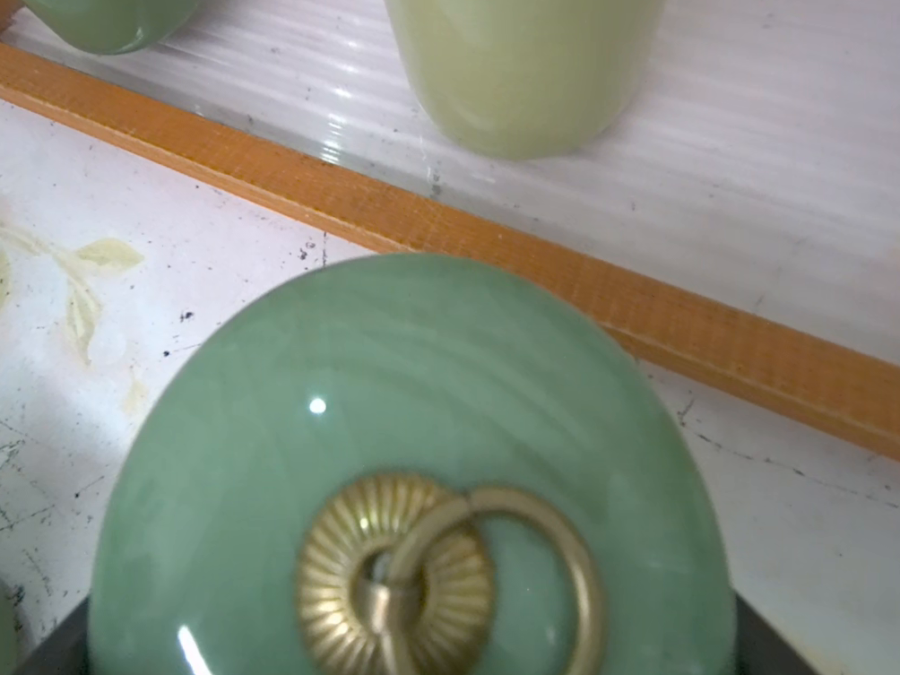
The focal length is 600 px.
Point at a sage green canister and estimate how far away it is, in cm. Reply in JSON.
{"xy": [414, 598], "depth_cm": 6.3}
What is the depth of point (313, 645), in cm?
6.4
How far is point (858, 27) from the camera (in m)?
0.197
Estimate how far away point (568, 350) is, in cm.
8.0
